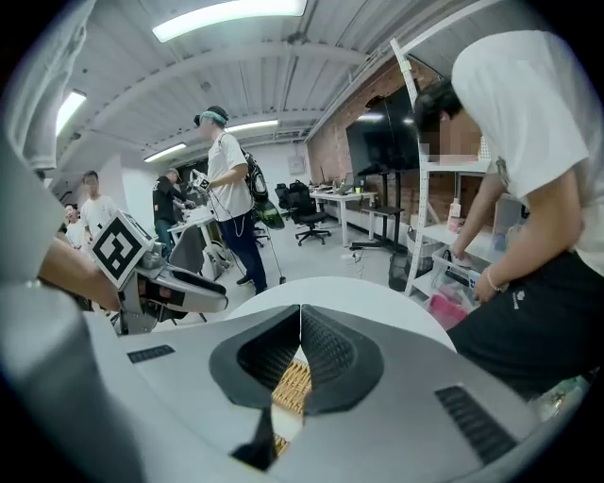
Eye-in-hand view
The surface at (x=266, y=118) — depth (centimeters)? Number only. 279.8
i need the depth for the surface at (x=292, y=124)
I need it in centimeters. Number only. 356.1
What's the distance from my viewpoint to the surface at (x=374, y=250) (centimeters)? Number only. 191.2
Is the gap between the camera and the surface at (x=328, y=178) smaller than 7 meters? Yes
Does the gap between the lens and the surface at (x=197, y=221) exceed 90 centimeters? Yes
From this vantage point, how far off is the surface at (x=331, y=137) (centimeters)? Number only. 292.3
